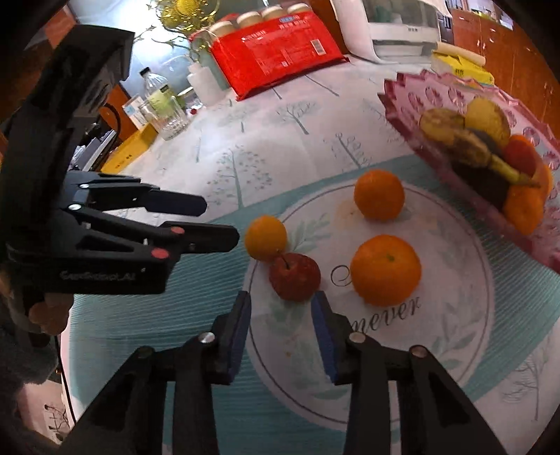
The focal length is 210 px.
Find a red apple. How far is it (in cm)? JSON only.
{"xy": [294, 275], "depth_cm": 13.4}
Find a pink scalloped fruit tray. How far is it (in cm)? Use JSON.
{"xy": [413, 93], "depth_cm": 16.0}
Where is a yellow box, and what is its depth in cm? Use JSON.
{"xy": [139, 142], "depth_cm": 43.0}
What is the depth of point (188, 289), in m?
0.188
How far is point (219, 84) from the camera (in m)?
0.431
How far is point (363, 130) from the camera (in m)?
0.225
